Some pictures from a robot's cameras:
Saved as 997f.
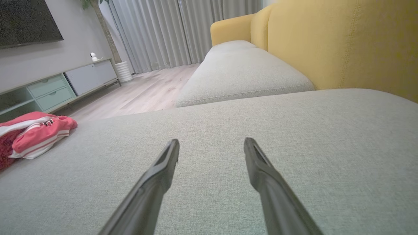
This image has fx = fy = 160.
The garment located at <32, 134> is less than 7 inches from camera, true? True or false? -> false
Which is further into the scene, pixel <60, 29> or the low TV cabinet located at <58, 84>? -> pixel <60, 29>
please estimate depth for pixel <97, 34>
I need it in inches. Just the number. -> 112
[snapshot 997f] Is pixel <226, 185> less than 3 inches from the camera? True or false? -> false
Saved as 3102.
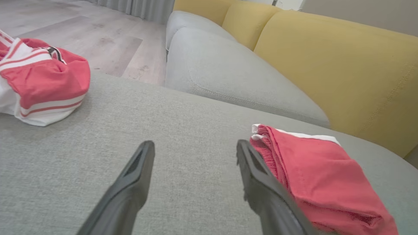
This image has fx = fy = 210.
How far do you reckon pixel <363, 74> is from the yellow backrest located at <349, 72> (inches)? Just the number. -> 2
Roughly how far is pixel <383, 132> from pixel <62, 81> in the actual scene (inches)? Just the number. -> 36
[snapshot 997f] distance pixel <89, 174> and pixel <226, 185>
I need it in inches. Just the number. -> 9
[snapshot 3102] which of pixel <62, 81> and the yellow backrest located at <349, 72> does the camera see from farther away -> yellow backrest located at <349, 72>
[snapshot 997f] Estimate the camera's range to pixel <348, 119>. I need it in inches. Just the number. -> 11
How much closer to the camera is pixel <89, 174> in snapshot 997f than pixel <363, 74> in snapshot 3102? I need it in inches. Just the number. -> 20
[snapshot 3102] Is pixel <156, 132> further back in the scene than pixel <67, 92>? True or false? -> true
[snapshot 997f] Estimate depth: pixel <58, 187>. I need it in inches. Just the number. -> 10
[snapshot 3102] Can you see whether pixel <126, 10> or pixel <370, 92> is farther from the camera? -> pixel <126, 10>
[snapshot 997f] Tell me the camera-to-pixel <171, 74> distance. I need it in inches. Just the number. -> 120
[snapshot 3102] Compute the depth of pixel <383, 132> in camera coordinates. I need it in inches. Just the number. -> 29
